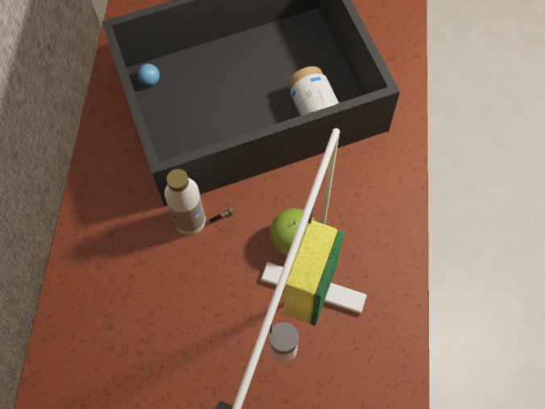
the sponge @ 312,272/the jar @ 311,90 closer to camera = sponge
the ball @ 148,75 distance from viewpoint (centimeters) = 118.0
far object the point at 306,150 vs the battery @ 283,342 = point at 306,150
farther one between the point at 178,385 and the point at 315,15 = point at 315,15
